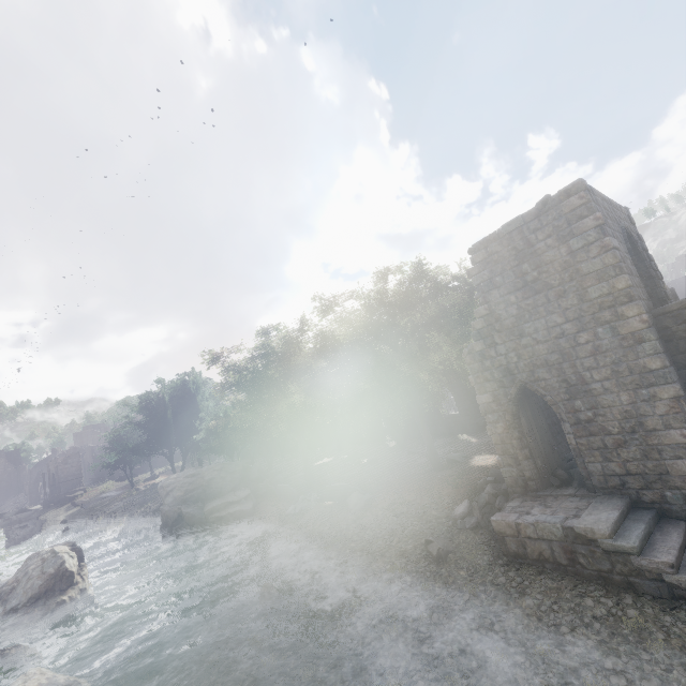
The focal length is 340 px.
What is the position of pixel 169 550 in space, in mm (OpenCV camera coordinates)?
(-11513, 13794, 22812)

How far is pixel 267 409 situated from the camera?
68.5 ft

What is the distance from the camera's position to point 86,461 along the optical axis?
74.1m

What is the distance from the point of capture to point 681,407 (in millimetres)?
9484

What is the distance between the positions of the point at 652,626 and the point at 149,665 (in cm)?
1541

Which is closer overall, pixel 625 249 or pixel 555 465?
pixel 625 249

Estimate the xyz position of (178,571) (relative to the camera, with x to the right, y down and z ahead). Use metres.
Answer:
(-9.41, 13.09, 19.62)

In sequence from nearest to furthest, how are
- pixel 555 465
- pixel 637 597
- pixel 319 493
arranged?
1. pixel 637 597
2. pixel 555 465
3. pixel 319 493

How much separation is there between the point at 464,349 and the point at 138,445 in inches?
1369

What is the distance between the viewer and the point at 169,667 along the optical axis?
11867 millimetres

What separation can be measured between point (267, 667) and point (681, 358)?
1557cm

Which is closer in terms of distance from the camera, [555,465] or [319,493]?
[555,465]

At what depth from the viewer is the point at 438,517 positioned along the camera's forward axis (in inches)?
587

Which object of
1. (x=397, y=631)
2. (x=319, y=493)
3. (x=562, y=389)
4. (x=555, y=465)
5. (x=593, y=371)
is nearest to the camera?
(x=397, y=631)

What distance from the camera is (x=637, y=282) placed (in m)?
10.9

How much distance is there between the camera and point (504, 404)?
525 inches

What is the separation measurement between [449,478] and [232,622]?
11415mm

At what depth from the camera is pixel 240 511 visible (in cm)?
2353

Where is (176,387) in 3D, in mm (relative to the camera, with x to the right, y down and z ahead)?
(-19438, 5188, 40000)

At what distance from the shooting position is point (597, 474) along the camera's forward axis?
11141 mm

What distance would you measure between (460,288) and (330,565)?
15.7 m

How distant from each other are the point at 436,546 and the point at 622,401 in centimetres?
791

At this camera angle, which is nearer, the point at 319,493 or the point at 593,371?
the point at 593,371
